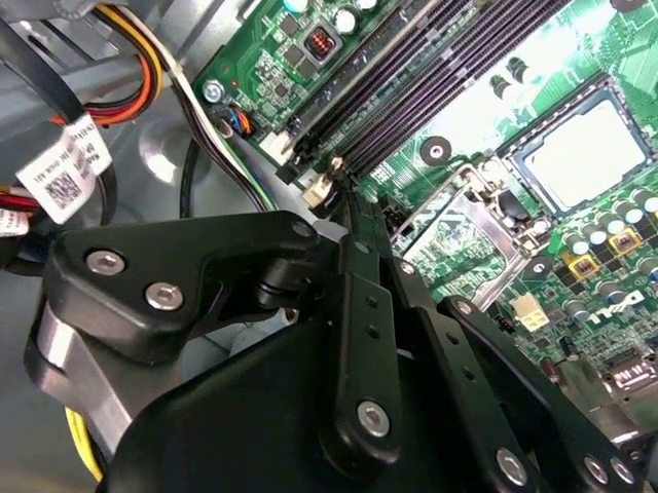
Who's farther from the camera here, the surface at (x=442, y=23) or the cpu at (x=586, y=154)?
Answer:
the cpu at (x=586, y=154)
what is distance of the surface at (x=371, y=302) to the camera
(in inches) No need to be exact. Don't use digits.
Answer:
four inches
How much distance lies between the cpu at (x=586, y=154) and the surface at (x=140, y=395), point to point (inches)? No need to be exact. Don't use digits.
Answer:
six inches
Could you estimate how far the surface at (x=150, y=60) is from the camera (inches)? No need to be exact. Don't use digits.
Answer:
five inches
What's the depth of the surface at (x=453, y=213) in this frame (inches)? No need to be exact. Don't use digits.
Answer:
seven inches
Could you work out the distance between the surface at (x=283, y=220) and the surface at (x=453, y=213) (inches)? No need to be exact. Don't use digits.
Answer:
three inches
